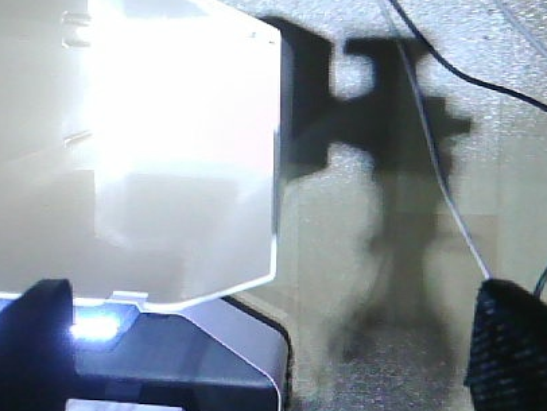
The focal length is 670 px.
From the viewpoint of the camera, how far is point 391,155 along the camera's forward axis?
822 mm

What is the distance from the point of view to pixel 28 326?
0.098m

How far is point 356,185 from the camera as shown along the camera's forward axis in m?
0.834

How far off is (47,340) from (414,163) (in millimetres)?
753

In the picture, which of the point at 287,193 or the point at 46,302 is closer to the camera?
the point at 46,302

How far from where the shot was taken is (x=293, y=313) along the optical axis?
883 millimetres

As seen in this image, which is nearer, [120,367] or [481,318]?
[481,318]

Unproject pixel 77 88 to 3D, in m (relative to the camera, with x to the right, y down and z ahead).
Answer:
(-0.210, -0.126, 0.713)

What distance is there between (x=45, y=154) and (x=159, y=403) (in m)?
0.297

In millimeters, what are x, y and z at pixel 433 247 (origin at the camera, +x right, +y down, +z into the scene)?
(201, 52, 844)

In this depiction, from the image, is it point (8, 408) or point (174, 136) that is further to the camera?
point (174, 136)

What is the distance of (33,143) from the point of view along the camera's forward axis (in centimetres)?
66.1

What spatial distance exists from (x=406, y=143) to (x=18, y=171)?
0.446 m

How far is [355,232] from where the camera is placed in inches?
33.39

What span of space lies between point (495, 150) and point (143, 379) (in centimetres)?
48.7

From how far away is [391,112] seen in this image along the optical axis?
0.810 meters

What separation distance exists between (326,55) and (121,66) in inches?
9.65

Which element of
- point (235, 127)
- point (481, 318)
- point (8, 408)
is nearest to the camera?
point (8, 408)

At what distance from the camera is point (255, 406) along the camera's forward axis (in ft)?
2.462

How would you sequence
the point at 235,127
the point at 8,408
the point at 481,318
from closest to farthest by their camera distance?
1. the point at 8,408
2. the point at 481,318
3. the point at 235,127

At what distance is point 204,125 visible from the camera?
0.731m

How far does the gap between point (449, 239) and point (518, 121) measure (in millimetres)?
166

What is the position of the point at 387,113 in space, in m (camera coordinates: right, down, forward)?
(0.140, -0.113, 0.811)
